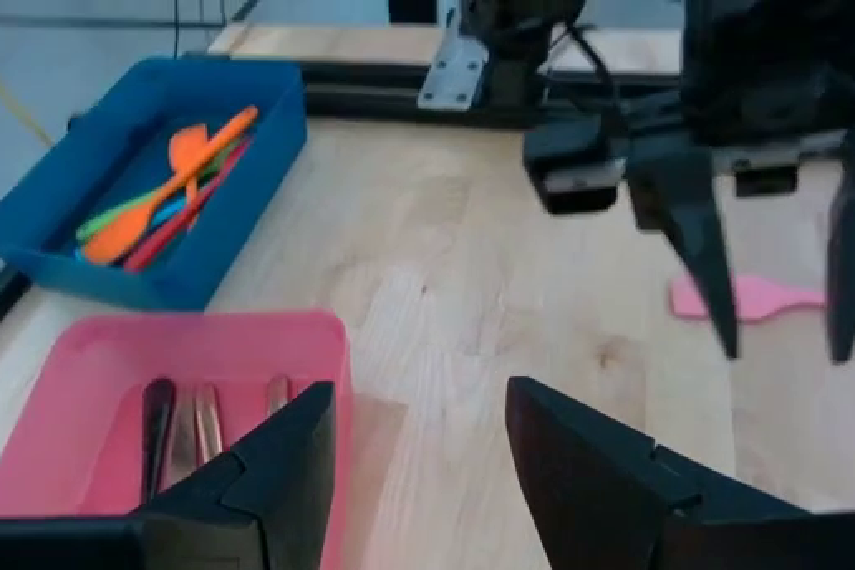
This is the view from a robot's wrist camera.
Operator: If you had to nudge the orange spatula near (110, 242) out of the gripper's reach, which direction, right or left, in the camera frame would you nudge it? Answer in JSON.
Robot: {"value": "left"}
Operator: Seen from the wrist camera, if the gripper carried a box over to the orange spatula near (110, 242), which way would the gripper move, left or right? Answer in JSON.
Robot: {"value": "left"}
